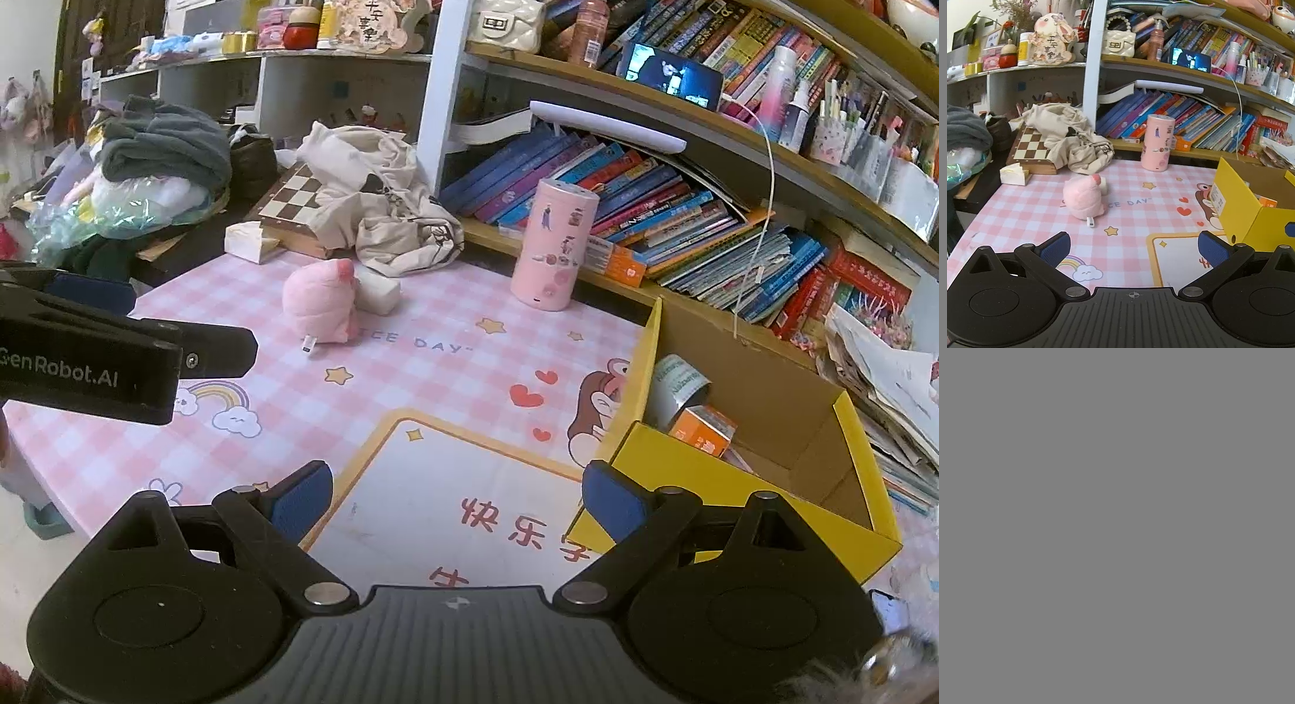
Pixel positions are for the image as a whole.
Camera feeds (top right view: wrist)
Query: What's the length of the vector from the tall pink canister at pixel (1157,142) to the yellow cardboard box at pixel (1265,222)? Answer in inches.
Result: Roughly 14.6 inches
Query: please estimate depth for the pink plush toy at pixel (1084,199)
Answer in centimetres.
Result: Roughly 34.9 centimetres
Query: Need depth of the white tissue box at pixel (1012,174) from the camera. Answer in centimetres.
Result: Roughly 43.9 centimetres
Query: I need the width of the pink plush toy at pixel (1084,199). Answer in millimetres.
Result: Roughly 77 millimetres
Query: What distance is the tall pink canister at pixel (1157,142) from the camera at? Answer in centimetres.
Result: Roughly 56.5 centimetres
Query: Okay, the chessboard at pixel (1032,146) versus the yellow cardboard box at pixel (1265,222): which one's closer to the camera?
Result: The yellow cardboard box
